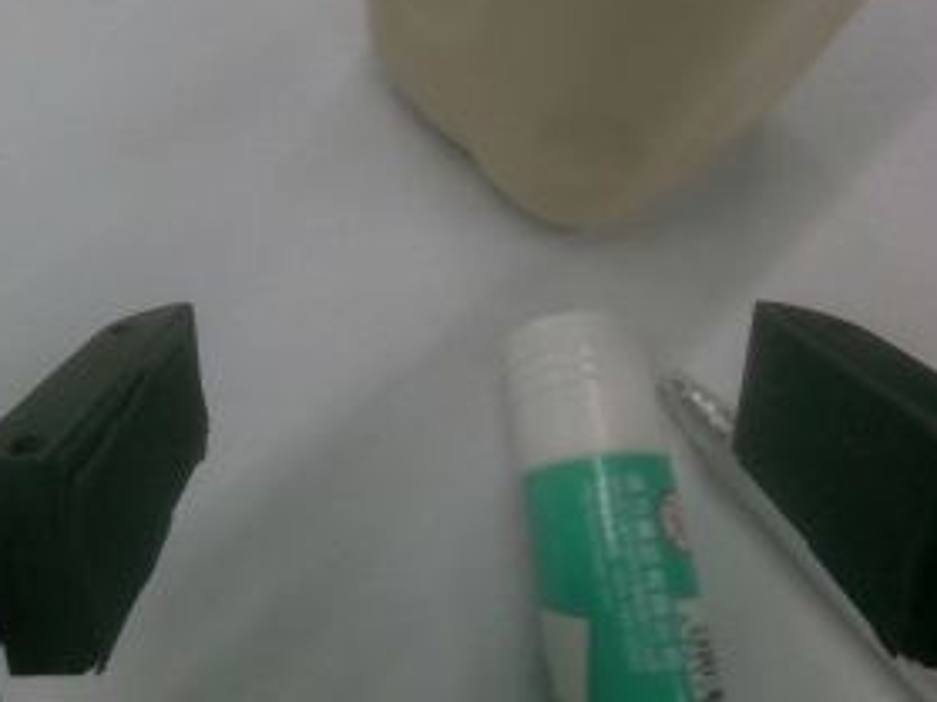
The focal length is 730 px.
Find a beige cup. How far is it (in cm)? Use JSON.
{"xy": [612, 31], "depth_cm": 10.5}
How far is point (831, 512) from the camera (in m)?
0.08
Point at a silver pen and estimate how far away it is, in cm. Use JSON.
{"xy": [717, 411], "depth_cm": 13.8}
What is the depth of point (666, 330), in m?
0.15
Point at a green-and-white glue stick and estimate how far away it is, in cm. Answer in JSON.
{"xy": [602, 529], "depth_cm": 11.1}
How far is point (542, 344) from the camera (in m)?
0.13
